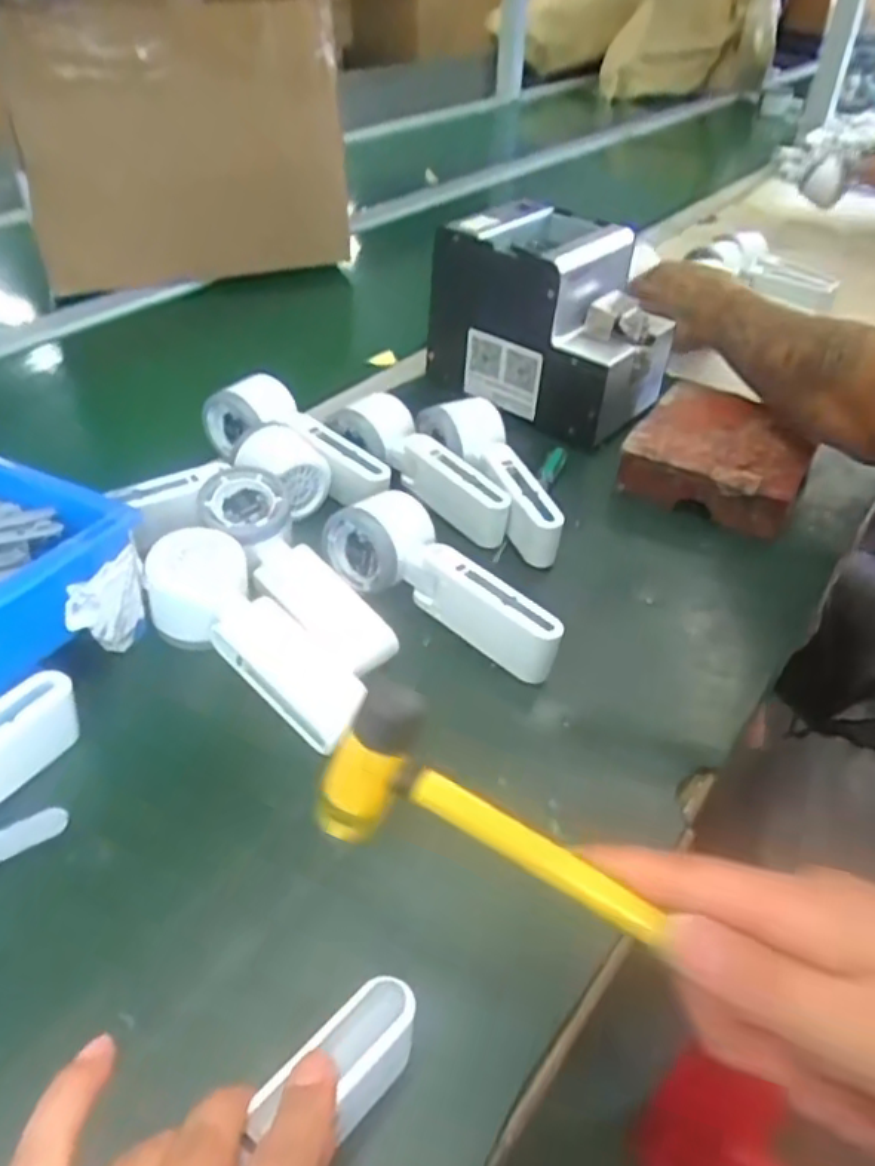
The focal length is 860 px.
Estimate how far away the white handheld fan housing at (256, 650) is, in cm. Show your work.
Edge pixels: (153, 544), (342, 733)
Real size ≈ 15.8 cm
Apparent size = √((342 - 153)² + (733 - 544)²) = 267 px
Distance = focal length × real size / apparent size = 860 × 15.8 / 267 = 50.9 cm
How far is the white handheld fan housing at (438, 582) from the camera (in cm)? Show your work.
Edge pixels: (342, 508), (545, 680)
Real size ≈ 16.7 cm
Apparent size = √((545 - 342)² + (680 - 508)²) = 266 px
Distance = focal length × real size / apparent size = 860 × 16.7 / 266 = 54.0 cm
